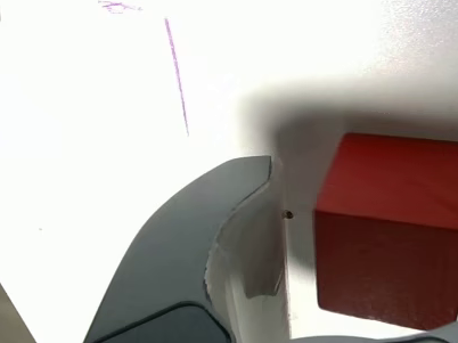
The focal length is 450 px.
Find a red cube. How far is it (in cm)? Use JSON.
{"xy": [395, 215], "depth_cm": 10.8}
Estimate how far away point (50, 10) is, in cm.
15.0
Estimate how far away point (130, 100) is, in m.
0.16
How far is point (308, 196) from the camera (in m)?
0.17
